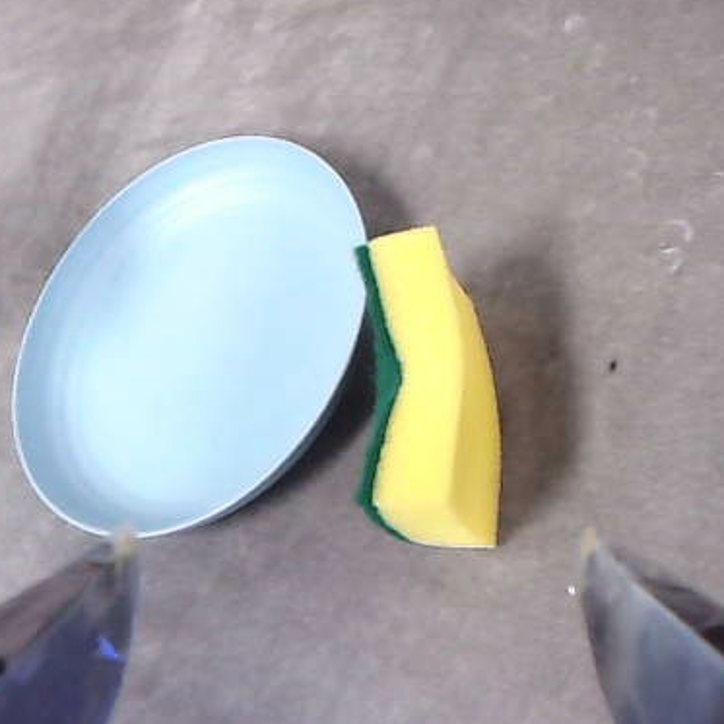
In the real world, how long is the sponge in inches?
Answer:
4.3 inches
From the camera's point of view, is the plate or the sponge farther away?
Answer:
the plate
